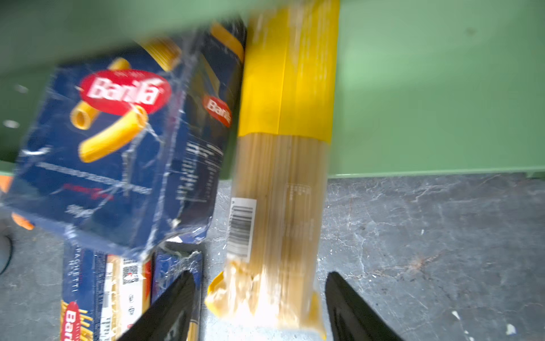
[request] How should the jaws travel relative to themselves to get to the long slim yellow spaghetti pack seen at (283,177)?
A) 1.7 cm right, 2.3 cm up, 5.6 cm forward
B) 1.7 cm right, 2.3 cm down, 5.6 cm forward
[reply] A
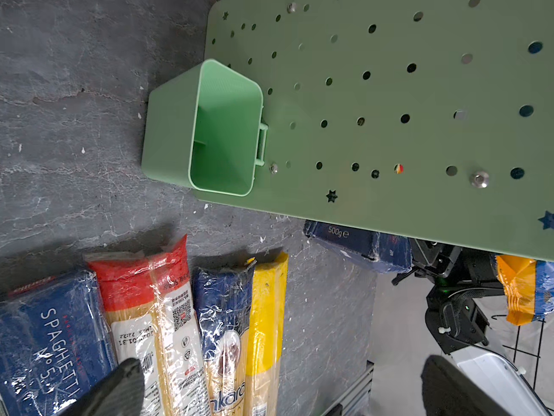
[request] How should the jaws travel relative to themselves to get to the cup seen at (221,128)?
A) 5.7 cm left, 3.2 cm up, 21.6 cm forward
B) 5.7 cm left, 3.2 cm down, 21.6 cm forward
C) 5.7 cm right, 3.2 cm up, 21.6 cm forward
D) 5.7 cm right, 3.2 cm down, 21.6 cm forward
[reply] A
